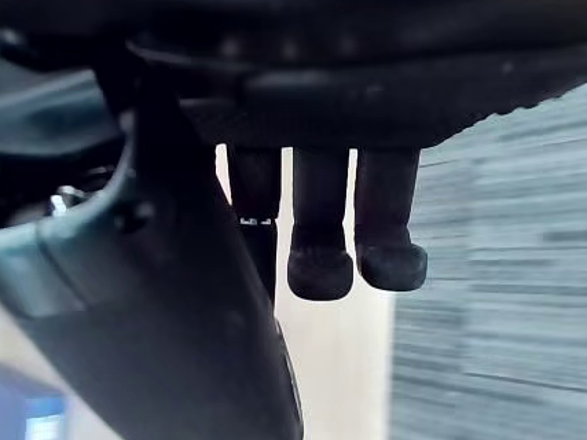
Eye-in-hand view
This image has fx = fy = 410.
Can you tell how far the spot at 47,409 is from the camera, in millimetres? Roughly is fine. Just the number.

390

Can you tell how far the spot at 281,107 is from the camera, in millimetres? Roughly is fine. Just the number.

65

Can you tell how far the spot at 219,387 is from the camera, in millimetres? Roughly is fine. Just the number.

68

Can you tell how far the spot at 374,432 is from the camera, in millimetres? Roughly is fine. Just the number.

655

Can you tell how far the spot at 249,282 is from the camera, in millimetres? Roughly is fine. Just the number.

65

